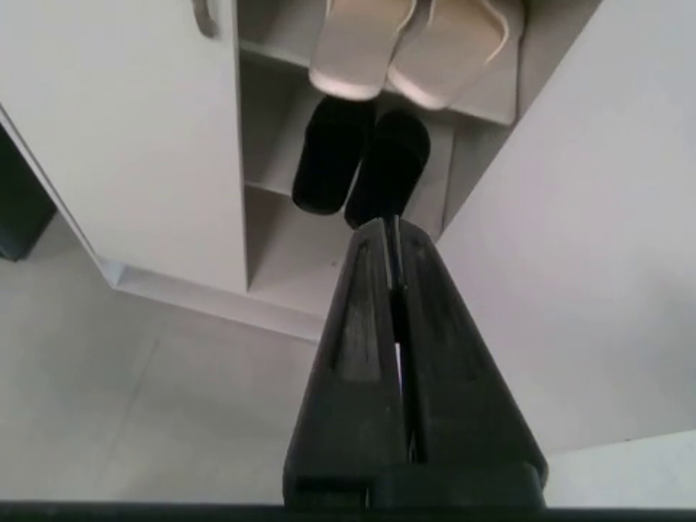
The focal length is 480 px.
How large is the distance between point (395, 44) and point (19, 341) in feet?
2.849

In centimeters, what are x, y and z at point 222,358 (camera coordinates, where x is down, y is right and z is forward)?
(19.2, -24.7, 94.3)

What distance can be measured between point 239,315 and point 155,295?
0.575 feet

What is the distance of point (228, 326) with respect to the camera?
96.6cm

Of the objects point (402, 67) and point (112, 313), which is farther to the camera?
point (112, 313)

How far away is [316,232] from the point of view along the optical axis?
921 millimetres

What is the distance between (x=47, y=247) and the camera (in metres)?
1.001

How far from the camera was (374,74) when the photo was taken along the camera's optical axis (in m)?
0.472

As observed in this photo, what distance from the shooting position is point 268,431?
891 millimetres

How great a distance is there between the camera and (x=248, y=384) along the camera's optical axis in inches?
36.32

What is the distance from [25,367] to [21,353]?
0.099 ft

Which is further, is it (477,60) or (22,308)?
(22,308)

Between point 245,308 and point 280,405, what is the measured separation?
0.209 metres

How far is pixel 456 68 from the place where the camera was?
1.559 ft

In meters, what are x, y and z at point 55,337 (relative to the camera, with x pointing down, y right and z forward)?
(0.145, -0.556, 0.913)

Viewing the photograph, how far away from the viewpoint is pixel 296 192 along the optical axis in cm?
68.2

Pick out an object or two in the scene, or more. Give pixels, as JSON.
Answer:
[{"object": "open door", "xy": [648, 218]}]
